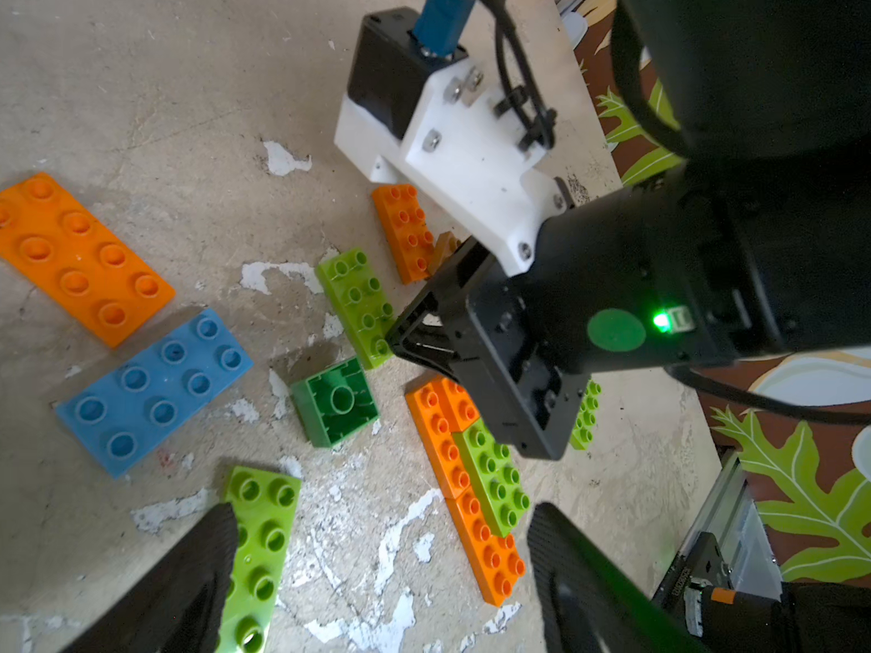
[request] In the approach direction, what's the distance between the fingertips and the blue brick located at (157, 390)?
[reply] 57mm
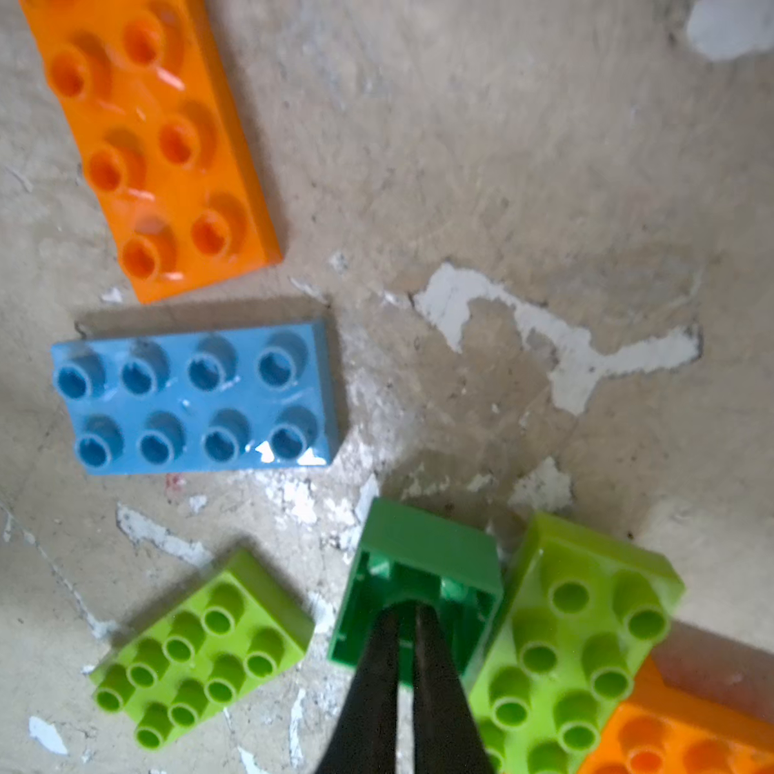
[request] In the approach direction, what's the distance between the fingertips and the blue brick located at (217, 398)?
[reply] 25mm
